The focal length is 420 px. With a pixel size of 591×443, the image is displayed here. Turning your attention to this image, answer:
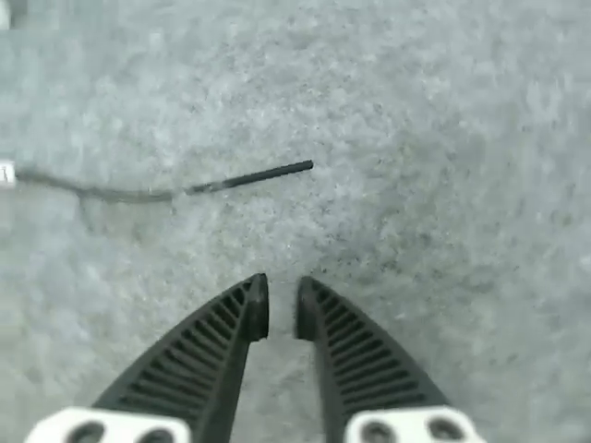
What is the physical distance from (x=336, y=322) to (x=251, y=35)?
0.162m

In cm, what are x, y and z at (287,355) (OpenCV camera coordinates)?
(-0.1, 5.6, 16.9)

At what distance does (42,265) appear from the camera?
0.589 feet

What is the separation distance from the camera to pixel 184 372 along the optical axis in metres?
0.090

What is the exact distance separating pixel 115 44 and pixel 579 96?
0.229 m

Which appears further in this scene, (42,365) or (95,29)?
(95,29)

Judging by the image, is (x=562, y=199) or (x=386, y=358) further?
(x=562, y=199)

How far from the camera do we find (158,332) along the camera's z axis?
171mm

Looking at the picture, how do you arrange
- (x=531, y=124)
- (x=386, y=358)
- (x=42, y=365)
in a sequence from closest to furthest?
(x=386, y=358) → (x=42, y=365) → (x=531, y=124)

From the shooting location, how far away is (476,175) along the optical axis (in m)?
0.192

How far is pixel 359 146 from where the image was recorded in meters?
0.196

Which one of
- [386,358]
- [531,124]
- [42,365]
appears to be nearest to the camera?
[386,358]

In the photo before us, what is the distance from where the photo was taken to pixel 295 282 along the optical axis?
0.584 ft

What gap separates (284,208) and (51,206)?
0.104 metres

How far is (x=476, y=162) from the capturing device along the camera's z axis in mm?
194

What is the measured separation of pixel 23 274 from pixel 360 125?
0.163 meters

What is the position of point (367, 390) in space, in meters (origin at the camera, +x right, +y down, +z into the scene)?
(0.016, 0.035, 0.085)

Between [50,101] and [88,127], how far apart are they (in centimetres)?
2.5

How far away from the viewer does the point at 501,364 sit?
169 millimetres

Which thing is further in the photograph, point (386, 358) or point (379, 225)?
point (379, 225)

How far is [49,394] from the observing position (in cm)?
16.6

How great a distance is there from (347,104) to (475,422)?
146 millimetres

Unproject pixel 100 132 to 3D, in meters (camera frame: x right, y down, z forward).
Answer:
(-0.089, -0.040, 0.197)
